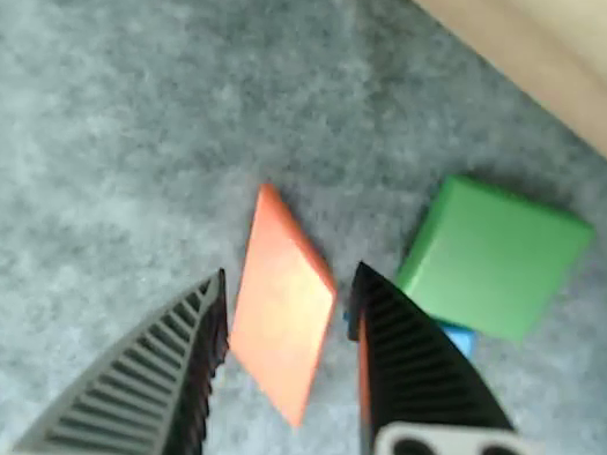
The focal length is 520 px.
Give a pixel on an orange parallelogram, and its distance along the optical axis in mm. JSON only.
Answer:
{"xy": [282, 303], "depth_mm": 148}

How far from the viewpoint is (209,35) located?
0.127 m

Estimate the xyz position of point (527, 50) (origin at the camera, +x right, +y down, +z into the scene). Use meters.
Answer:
(0.051, -0.041, 0.122)

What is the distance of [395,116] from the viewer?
13.5 centimetres

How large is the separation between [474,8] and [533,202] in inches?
2.02

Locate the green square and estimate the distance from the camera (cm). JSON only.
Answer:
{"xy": [491, 258], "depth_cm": 13.9}

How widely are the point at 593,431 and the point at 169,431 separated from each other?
144 millimetres

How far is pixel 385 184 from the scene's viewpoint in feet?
0.463

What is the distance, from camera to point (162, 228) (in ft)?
0.480

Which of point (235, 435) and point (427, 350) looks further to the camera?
point (235, 435)

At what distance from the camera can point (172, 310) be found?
0.361 ft

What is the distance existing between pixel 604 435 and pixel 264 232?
12.5cm

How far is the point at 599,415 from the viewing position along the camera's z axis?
164 millimetres

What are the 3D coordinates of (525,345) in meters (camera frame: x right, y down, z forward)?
(0.065, 0.035, 0.156)

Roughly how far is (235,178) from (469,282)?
69 mm

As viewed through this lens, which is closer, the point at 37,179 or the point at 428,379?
the point at 428,379

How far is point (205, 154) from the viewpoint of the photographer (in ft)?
0.453

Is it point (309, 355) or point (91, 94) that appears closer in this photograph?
point (91, 94)

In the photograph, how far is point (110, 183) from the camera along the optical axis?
142 millimetres
